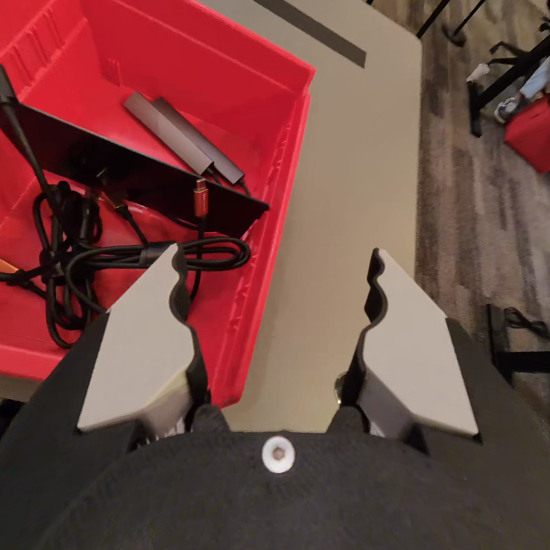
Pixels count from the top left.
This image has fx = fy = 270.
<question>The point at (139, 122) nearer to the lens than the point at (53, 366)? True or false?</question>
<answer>false</answer>
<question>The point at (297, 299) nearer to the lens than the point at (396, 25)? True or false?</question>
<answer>true</answer>
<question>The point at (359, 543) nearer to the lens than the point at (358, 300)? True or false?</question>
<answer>true</answer>
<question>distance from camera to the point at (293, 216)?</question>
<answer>The camera is 31.2 cm from the point at (293, 216).</answer>
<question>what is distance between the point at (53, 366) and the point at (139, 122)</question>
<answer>I'd say 24.4 cm.</answer>
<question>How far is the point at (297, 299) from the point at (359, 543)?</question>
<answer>24.4 cm</answer>
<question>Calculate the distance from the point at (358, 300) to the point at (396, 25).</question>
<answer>roughly 59.1 cm</answer>
